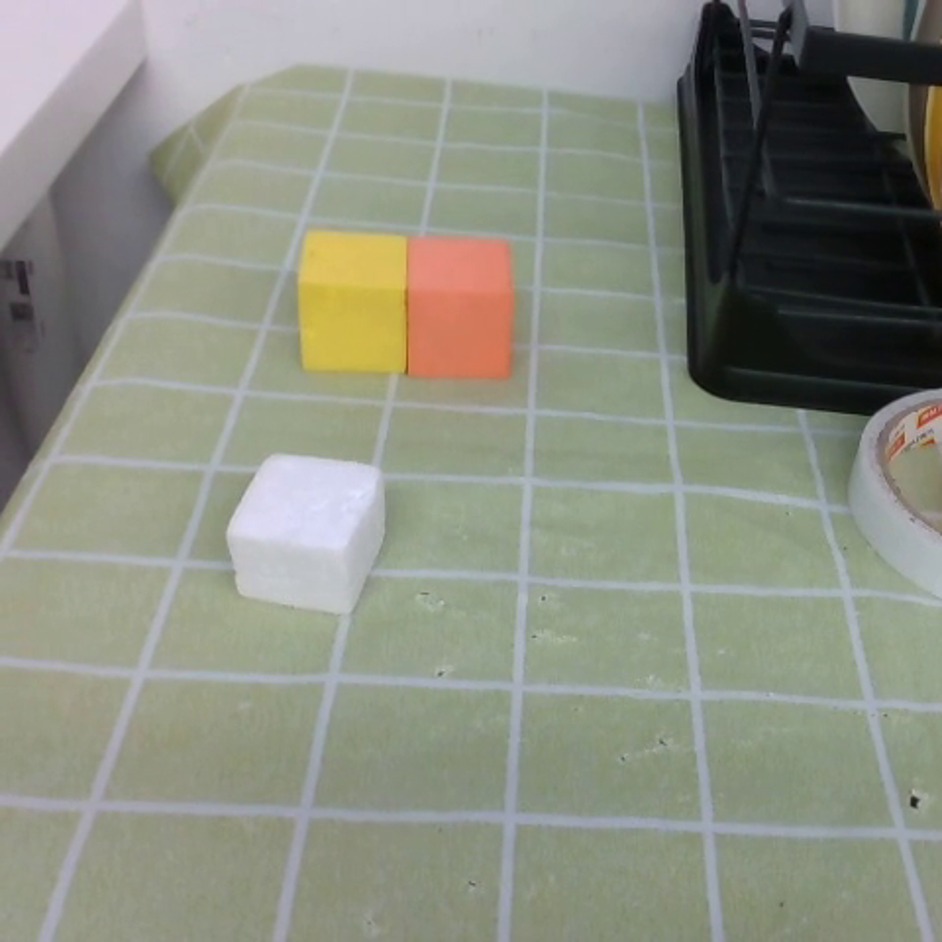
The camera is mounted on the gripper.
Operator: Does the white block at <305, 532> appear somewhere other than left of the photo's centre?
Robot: no
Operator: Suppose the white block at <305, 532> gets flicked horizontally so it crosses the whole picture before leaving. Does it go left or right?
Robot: right
